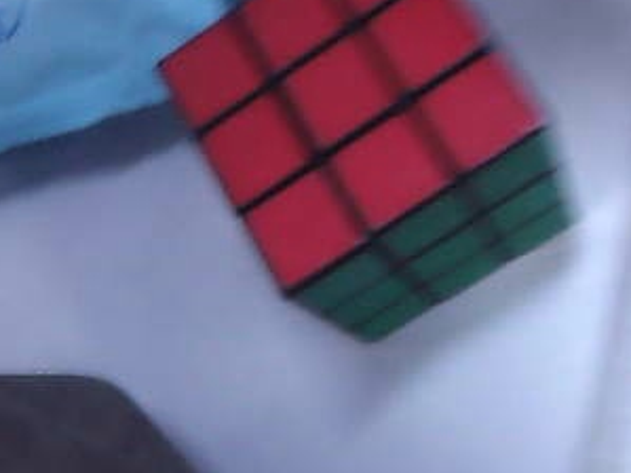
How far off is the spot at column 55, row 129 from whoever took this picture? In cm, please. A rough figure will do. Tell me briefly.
About 24cm from the camera.

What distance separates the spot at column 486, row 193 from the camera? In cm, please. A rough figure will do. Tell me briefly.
Close to 18cm.

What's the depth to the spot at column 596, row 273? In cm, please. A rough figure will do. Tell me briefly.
About 21cm from the camera.

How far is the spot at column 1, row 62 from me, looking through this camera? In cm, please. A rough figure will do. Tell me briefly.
Depth: 24cm.

